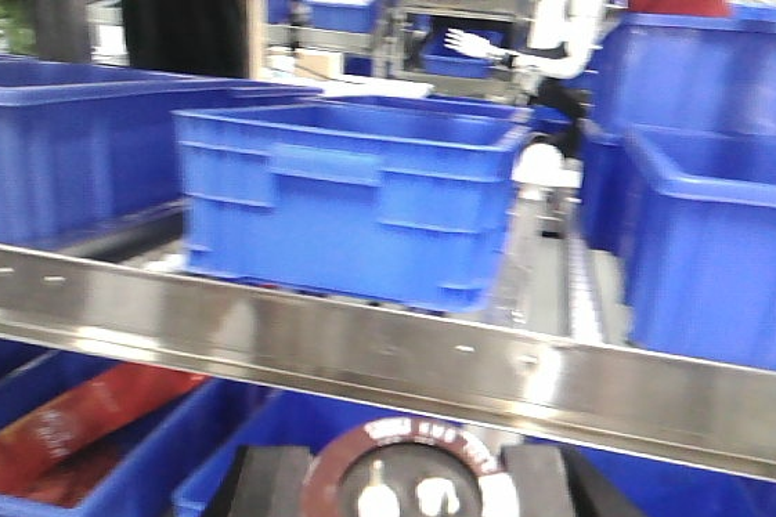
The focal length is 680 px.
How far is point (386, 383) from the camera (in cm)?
62.6
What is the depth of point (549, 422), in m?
0.615
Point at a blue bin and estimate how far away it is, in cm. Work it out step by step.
Pixel: (363, 201)
Edges: (184, 186), (506, 218)
Apparent size = sqrt((506 - 184)**2 + (218 - 186)**2) = 324 px
True size ~ 31.9 cm
Depth = focal length * true size / apparent size = 680 * 31.9 / 324 = 67.0 cm
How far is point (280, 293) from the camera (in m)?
0.623
